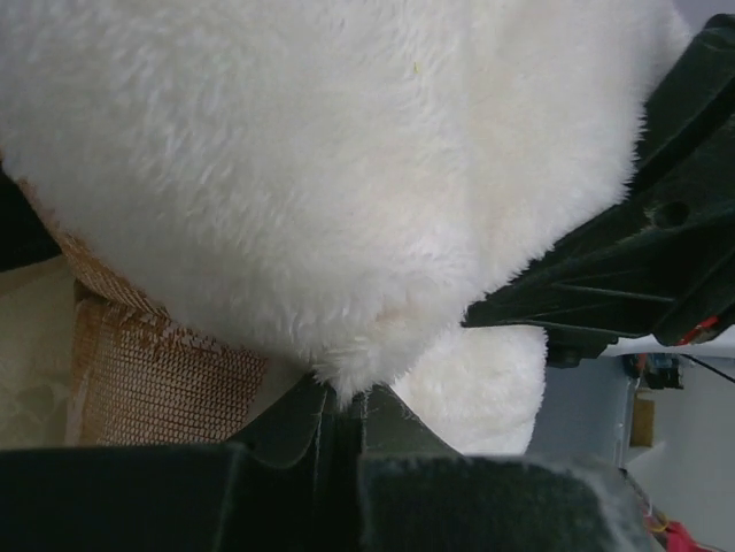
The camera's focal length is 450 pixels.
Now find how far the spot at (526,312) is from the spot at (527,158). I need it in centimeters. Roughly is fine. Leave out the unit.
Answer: 6
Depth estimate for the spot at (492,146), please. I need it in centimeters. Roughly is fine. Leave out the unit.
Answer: 14
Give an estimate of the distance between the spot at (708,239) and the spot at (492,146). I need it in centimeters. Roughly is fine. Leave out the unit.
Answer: 8
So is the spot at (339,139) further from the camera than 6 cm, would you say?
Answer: Yep
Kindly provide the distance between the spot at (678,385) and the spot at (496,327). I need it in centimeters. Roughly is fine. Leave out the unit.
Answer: 115
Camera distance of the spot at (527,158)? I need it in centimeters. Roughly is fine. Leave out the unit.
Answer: 15
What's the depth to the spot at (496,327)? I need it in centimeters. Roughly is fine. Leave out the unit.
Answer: 18
